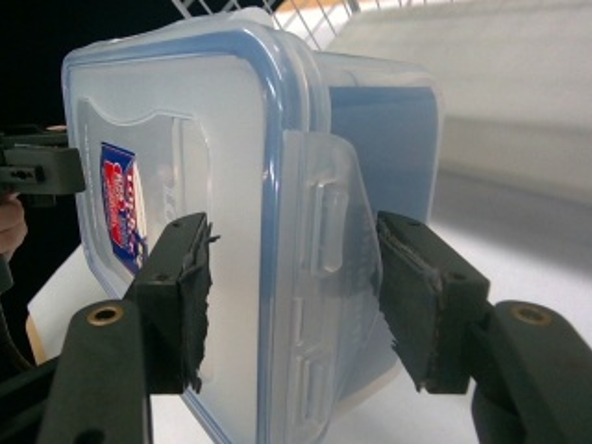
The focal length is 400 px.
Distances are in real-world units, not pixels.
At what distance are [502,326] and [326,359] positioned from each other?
41mm

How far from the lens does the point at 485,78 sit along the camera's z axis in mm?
280

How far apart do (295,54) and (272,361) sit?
6.5cm

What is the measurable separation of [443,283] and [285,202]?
0.032m

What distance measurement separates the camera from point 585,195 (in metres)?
0.214

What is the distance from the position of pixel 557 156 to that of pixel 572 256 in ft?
0.178

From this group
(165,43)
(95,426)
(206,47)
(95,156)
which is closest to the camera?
(95,426)

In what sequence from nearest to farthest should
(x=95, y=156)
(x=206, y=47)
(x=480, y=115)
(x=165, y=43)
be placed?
(x=206, y=47)
(x=165, y=43)
(x=95, y=156)
(x=480, y=115)

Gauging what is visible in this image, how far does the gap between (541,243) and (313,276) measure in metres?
0.181

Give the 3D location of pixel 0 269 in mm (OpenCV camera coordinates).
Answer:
(-210, 34, 266)

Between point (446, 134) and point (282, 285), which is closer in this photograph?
point (282, 285)

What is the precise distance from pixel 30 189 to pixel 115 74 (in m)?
0.084

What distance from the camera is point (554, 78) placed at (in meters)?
0.254

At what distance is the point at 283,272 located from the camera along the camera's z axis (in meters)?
0.085

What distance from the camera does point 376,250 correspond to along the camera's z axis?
9.6 centimetres

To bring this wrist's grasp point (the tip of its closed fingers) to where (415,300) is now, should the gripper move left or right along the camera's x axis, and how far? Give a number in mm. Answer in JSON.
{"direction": "right", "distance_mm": 25}

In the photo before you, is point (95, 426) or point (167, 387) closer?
point (95, 426)

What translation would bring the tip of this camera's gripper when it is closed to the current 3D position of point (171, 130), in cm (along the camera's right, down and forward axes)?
(-4.2, -3.8, 2.4)

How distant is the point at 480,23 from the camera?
312 millimetres

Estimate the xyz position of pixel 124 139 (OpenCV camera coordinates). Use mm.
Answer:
(-80, -38, 181)

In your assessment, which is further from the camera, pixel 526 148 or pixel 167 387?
pixel 526 148

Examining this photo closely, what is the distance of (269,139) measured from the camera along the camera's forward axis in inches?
3.15

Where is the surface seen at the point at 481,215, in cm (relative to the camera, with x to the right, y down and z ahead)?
(10.7, -0.4, 24.5)

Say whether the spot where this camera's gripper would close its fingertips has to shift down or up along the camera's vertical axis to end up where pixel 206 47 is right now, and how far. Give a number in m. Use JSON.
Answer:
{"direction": "up", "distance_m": 0.048}

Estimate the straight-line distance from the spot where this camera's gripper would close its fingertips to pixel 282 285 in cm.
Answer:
2.8

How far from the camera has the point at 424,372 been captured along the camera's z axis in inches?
3.06

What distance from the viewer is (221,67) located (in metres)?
0.091
